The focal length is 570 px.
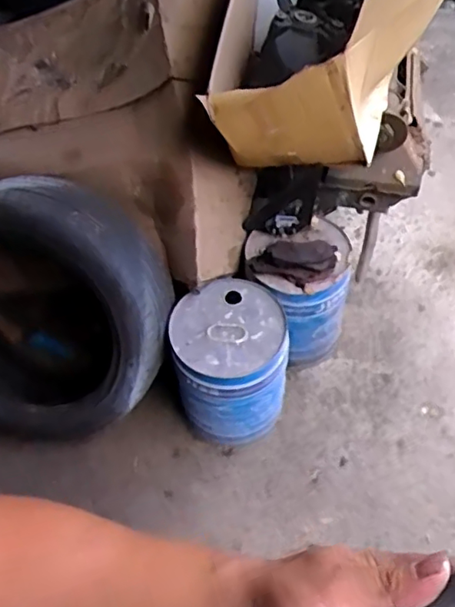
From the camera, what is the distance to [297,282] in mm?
1359

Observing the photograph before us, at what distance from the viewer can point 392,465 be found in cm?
141.8

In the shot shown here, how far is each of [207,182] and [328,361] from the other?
0.650 m

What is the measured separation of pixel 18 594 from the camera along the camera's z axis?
0.352 meters

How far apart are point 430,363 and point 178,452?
743mm

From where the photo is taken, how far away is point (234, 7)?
3.595ft

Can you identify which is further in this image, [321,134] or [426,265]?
[426,265]

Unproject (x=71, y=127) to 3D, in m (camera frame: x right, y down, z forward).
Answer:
(-0.359, -0.407, 1.313)

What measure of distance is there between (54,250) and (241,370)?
48.5cm

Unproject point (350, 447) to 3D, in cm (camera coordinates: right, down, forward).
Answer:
(31.3, 36.6, 146.1)

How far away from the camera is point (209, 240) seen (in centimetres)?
133.4

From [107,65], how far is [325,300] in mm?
730

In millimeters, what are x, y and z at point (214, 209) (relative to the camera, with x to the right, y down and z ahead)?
(-30, -222, 1335)

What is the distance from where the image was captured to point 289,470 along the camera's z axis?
145.8 cm

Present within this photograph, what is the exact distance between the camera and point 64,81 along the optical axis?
51.25 inches

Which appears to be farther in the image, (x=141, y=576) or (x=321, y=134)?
(x=321, y=134)

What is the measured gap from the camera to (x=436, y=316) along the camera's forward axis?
5.631 feet

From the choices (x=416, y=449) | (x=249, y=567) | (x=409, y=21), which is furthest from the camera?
(x=416, y=449)

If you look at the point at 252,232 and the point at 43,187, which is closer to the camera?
the point at 43,187

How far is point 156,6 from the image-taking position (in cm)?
121.1

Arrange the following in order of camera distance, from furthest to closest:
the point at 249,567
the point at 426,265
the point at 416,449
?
1. the point at 426,265
2. the point at 416,449
3. the point at 249,567

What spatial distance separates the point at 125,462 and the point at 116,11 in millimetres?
1059

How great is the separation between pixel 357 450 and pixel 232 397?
397 mm
